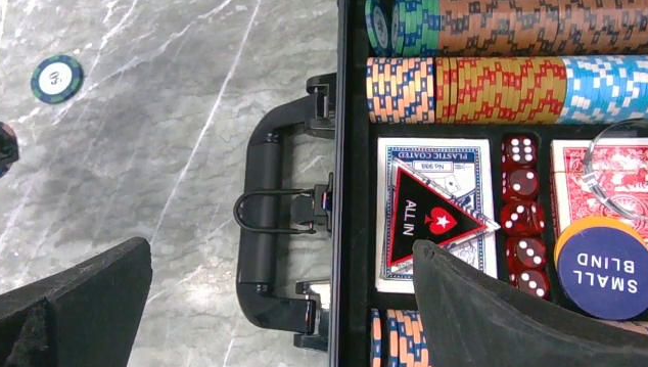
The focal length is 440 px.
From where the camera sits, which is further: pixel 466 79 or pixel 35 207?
pixel 35 207

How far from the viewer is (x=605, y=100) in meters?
0.255

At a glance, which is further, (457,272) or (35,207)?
(35,207)

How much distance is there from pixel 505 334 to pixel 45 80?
360mm

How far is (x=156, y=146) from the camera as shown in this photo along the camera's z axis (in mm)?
308

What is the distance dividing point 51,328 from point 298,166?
0.718 ft

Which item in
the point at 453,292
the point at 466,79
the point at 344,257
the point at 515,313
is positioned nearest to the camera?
the point at 515,313

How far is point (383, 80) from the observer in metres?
0.260

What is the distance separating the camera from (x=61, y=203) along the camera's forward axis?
0.300 m

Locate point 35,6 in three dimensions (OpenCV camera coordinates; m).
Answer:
(-0.235, -0.144, 0.347)

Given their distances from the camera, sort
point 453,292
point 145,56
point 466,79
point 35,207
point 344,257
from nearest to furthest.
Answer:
point 453,292, point 344,257, point 466,79, point 35,207, point 145,56

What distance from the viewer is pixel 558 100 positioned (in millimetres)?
257

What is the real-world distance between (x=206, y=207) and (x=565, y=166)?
0.221 meters

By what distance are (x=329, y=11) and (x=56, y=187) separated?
23.5 cm

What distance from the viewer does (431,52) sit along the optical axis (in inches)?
11.07

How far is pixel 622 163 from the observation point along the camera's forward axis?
259 mm

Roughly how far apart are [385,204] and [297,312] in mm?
78

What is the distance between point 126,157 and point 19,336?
0.824 ft

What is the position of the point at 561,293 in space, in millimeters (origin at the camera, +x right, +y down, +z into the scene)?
(128, 60, 245)

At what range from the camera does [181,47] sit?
0.328 m

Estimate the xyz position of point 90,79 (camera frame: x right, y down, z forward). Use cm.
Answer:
(-17.7, -7.9, 32.5)

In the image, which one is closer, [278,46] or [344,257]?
[344,257]

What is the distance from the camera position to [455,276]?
4.30 inches
